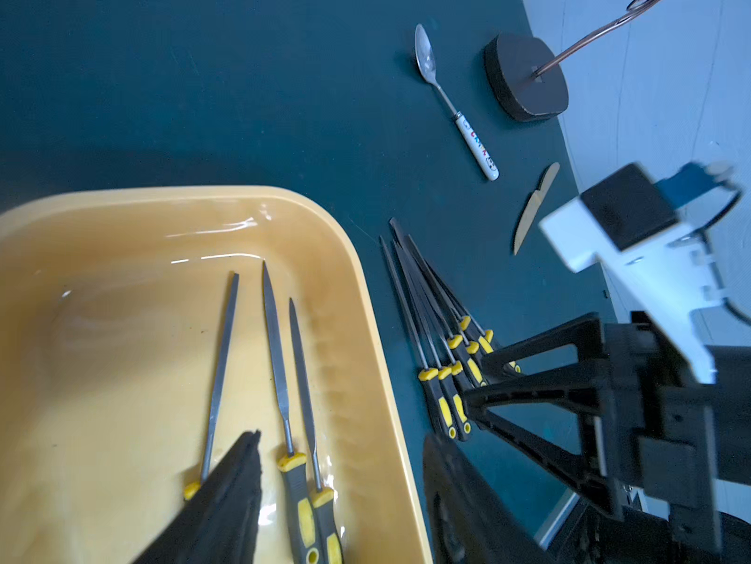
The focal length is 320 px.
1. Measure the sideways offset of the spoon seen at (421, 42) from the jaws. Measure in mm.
right 80
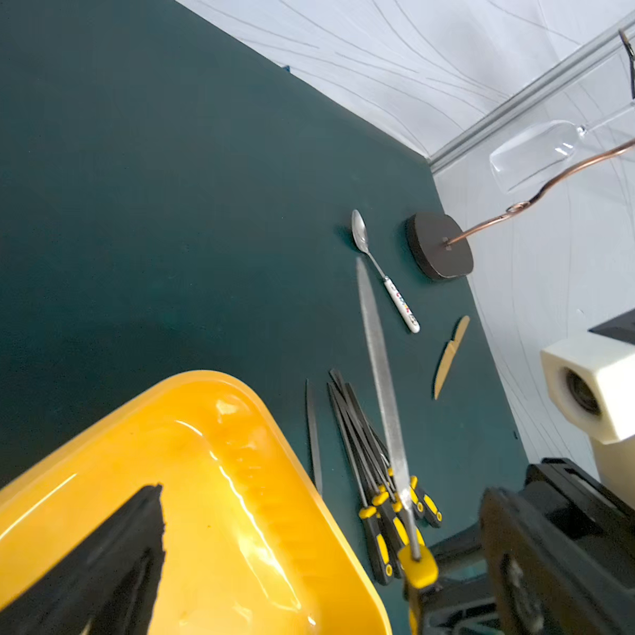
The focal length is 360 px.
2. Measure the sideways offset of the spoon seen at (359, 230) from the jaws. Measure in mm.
right 40
